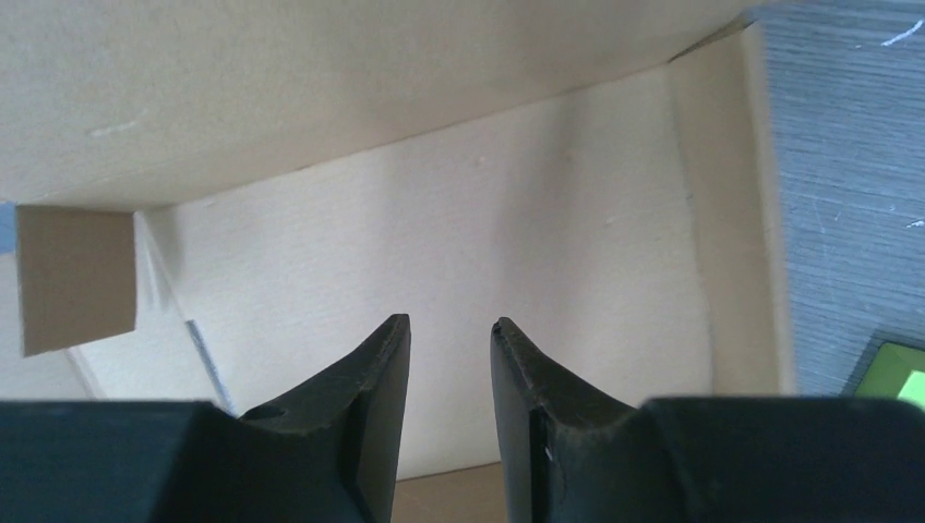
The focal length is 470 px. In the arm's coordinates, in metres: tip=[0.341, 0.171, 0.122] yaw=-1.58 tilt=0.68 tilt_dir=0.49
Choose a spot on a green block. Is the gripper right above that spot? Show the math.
Green block: pixel (895, 378)
Where the gripper would land: (515, 256)
Error right in the image ≈ 0.160 m
Error up in the image ≈ -0.040 m
Image right, in the arm's axes = (cos(yaw), sin(yaw)) = (cos(-1.58), sin(-1.58)) = (-0.009, -1.000)
Image up, in the arm's axes = (-sin(yaw), cos(yaw)) = (1.000, -0.009)
Move = error right * image right + error up * image up = 0.160 * (-0.009, -1.000) + (-0.040) * (1.000, -0.009) = (-0.041, -0.160) m
New position = tip + move = (0.341, 0.171) + (-0.041, -0.160) = (0.300, 0.011) m
Length of the move = sqrt((-0.041)^2 + (-0.160)^2) = 0.165 m
Lined up (within 0.02 m)? 0.165 >= 0.02, so no
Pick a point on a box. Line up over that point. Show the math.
Box: pixel (573, 213)
Where the gripper would land: (515, 256)
Error right in the image ≈ 0.025 m
Error up in the image ≈ 0.021 m
Image right, in the arm's axes = (cos(yaw), sin(yaw)) = (cos(-1.58), sin(-1.58)) = (-0.009, -1.000)
Image up, in the arm's axes = (-sin(yaw), cos(yaw)) = (1.000, -0.009)
Move = error right * image right + error up * image up = 0.025 * (-0.009, -1.000) + 0.021 * (1.000, -0.009) = (0.021, -0.025) m
New position = tip + move = (0.341, 0.171) + (0.021, -0.025) = (0.362, 0.146) m
Length of the move = sqrt(0.021^2 + (-0.025)^2) = 0.033 m
Already lined up (within 0.02 m)? 0.033 >= 0.02, so no
